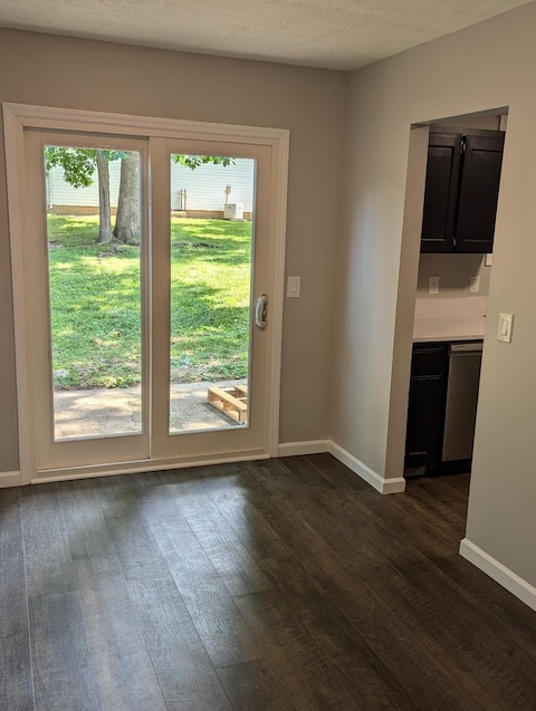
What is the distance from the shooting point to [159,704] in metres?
2.18

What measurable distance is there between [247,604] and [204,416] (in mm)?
1667

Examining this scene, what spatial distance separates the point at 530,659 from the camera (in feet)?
8.21

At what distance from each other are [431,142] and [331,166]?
0.66 metres

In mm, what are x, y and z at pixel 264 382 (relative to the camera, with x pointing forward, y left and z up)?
(4371, 27, -179)

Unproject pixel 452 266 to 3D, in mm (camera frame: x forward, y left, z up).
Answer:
(4596, -1290, 624)

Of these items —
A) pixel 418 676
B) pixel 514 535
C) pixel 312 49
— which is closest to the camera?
pixel 418 676

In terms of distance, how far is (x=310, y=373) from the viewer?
176 inches

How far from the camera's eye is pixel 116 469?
13.4 feet

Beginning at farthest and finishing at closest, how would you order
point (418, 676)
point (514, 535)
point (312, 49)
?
point (312, 49), point (514, 535), point (418, 676)

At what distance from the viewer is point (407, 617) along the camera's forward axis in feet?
8.95

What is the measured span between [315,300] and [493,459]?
5.69 ft

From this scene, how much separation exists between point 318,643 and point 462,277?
294cm

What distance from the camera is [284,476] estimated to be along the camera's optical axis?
13.7 ft

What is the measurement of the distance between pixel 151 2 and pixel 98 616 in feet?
8.62

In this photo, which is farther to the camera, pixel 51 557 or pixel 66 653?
pixel 51 557

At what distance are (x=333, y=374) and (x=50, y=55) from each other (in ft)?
8.48

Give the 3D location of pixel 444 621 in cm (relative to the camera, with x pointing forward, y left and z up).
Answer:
(272, -73, -110)

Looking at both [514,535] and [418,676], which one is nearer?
[418,676]

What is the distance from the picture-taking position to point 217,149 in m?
3.94

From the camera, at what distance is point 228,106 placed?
391 cm

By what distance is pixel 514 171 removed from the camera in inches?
113
